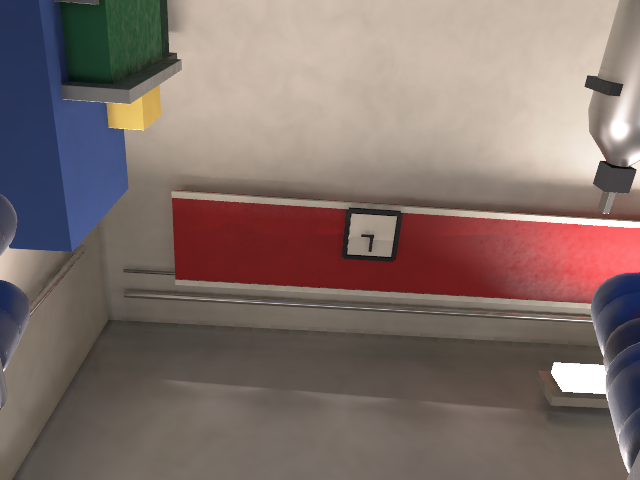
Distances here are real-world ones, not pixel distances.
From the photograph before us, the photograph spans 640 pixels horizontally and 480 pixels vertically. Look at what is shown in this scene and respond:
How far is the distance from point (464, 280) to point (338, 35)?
8.489 ft

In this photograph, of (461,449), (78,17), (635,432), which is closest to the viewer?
(635,432)

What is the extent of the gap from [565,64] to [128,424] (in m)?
4.76

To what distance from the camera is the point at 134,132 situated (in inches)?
190.90

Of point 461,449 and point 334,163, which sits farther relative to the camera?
point 334,163

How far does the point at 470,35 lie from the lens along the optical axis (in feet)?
14.93

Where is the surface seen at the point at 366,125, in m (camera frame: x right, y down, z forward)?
(0.418, -1.029, 4.859)

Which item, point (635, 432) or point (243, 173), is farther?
point (243, 173)

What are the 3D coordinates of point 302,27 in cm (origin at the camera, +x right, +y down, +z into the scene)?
(-14.6, -176.9, 449.9)

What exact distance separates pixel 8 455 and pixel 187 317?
2.18 m

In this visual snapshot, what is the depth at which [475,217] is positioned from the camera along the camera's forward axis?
5.03 meters

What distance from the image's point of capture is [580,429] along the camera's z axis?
474.9 cm

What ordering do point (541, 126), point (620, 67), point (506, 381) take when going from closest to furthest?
point (620, 67)
point (541, 126)
point (506, 381)

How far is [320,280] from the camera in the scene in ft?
17.36

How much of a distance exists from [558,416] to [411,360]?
4.624 feet

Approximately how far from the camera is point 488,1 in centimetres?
444.0

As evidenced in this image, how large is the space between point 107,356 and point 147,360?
385 mm

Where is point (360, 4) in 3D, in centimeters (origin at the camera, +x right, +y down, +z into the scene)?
(33.2, -193.1, 443.2)

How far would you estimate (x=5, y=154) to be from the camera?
6.099ft

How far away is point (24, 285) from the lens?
12.647ft

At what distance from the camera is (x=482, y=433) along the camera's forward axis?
4.61 m

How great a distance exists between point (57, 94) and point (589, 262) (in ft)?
16.28

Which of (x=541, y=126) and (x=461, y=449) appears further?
(x=541, y=126)
